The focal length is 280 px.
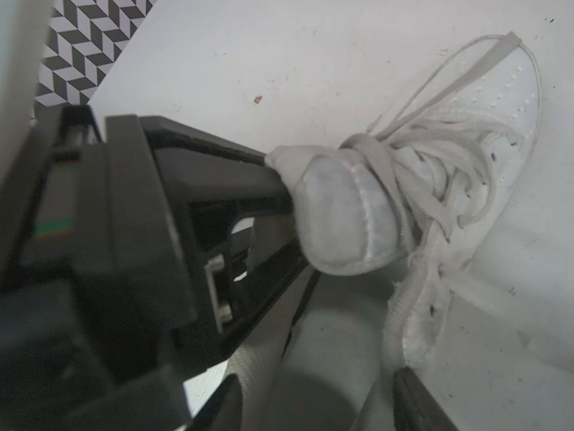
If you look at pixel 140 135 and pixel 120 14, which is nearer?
pixel 140 135

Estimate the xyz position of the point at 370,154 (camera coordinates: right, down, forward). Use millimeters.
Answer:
(31, -21, 102)

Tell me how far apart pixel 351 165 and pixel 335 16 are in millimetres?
291

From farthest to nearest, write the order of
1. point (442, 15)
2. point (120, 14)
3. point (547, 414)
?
point (120, 14) → point (442, 15) → point (547, 414)

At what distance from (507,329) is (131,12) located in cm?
63.4

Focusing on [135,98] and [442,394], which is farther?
[135,98]

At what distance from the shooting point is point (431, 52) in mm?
252

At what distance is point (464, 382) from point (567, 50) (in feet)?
0.79

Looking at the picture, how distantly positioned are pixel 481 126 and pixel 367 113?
0.12m

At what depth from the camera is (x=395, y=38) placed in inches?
10.75

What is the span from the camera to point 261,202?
8.3 centimetres

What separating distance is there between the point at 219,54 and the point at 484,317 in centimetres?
38.4

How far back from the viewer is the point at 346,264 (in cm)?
9.2

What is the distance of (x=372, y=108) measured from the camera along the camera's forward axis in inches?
10.02

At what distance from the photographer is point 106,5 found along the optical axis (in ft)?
1.50

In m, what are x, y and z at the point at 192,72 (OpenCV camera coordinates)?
(-0.124, -0.175, 0.379)

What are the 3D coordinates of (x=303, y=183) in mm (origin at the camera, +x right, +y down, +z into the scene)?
(6, -9, 86)

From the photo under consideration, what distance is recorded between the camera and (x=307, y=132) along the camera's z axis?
0.894 feet

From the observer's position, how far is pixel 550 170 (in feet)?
0.61

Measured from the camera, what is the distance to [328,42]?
0.998 ft

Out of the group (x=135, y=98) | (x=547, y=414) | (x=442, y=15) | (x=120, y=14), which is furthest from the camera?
(x=120, y=14)

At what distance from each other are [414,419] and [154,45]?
0.53m

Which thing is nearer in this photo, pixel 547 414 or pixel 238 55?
pixel 547 414
